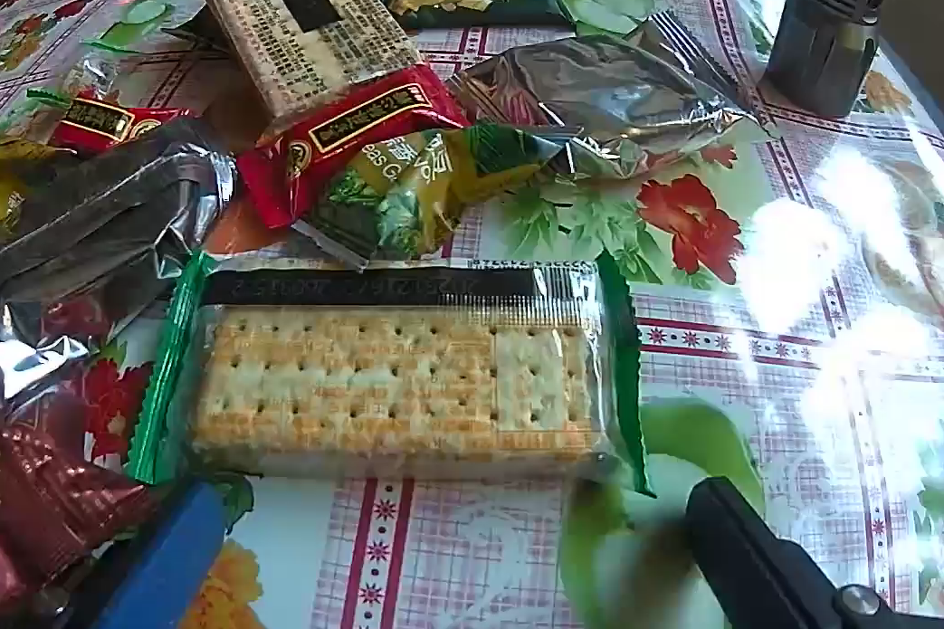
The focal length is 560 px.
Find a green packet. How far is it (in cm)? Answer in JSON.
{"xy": [397, 201], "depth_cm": 12.1}
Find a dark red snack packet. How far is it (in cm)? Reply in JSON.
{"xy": [287, 173], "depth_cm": 15.5}
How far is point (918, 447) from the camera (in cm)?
11.8
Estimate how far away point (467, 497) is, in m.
0.12
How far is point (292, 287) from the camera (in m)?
0.12
